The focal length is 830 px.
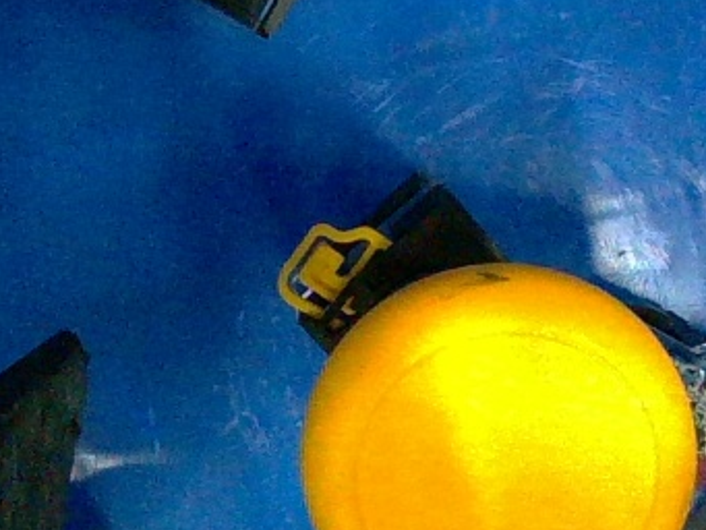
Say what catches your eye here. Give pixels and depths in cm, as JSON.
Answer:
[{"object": "yellow-orange button", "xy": [497, 452], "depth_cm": 8.0}]

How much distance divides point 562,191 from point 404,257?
0.132 ft

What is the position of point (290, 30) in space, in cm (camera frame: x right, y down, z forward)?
(-1.1, -4.1, 14.0)

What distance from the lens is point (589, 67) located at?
143 millimetres

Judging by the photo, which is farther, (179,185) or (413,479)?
(179,185)

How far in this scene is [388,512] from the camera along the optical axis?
81 millimetres

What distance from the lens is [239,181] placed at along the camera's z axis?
0.144 metres

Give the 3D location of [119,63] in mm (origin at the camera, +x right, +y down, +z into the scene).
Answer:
(-41, -35, 140)

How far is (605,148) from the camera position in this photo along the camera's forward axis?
5.73 inches

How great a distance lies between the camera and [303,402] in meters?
0.152

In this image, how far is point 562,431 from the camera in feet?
0.259

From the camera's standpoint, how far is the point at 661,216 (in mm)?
148

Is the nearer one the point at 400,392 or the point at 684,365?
the point at 400,392

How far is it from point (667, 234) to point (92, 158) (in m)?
0.103

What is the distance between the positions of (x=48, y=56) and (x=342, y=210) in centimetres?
5.8

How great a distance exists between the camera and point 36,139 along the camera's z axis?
0.467 feet

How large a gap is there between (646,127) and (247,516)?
101 millimetres
